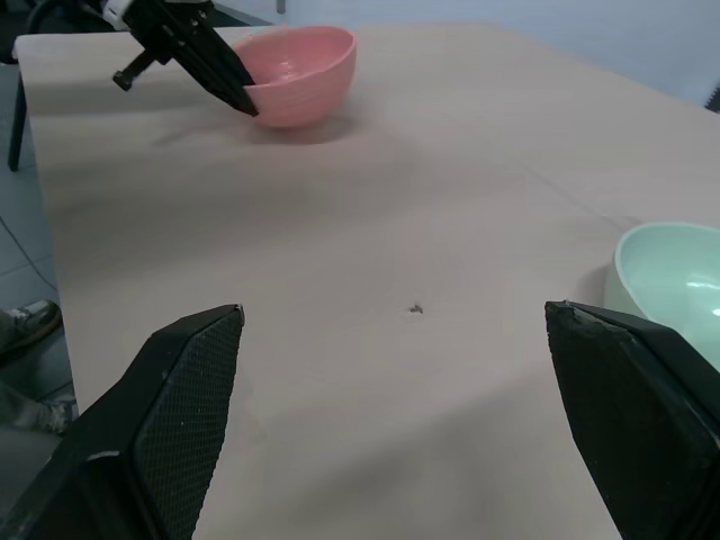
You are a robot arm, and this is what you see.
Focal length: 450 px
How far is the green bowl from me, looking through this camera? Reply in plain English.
Depth: 280 mm.
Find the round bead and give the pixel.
This photo doesn't show any round bead.
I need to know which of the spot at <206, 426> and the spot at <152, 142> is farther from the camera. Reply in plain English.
The spot at <152, 142> is further away.
